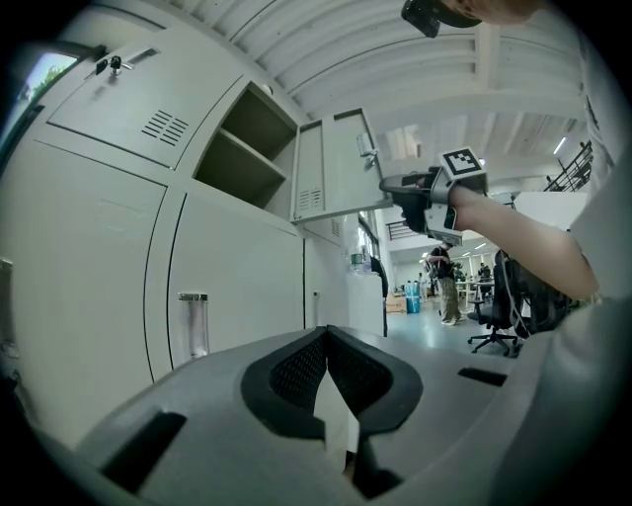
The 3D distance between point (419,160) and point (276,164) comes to 532 cm.
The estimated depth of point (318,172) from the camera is 42 cm.
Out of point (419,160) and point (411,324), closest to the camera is point (411,324).
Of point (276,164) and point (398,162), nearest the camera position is point (276,164).
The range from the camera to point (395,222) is 533 cm.
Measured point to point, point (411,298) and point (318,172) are 433 cm apart.
